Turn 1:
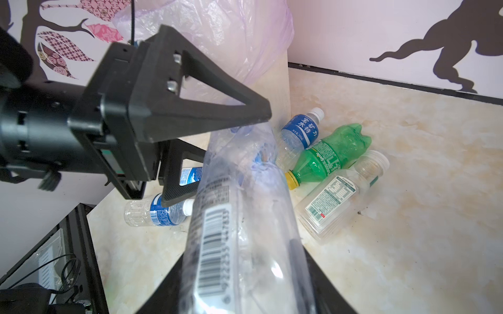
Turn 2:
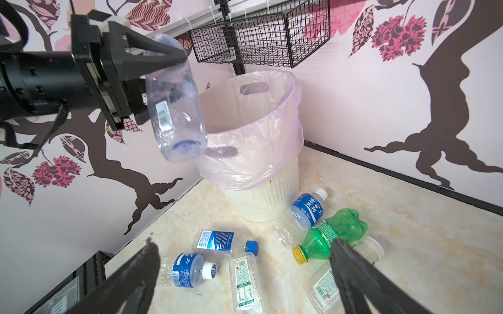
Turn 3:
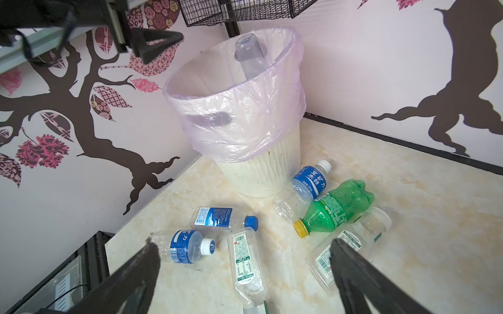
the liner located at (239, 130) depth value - 268 mm.
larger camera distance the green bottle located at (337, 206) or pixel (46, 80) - Pixel (46, 80).
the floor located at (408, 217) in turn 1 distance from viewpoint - 262 mm.
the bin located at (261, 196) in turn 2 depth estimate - 401 mm.
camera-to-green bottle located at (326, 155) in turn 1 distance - 296 mm.
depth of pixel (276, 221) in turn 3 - 410 mm.
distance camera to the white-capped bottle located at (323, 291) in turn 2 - 298 mm.
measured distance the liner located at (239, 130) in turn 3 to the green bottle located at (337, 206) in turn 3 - 234 mm.
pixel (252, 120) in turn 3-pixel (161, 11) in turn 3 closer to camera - Pixel (252, 120) in turn 3.
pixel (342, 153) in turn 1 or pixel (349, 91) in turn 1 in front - Pixel (342, 153) in turn 1.
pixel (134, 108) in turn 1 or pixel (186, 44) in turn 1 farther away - Pixel (186, 44) in turn 1.
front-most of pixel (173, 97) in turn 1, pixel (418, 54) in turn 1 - Pixel (173, 97) in turn 1.
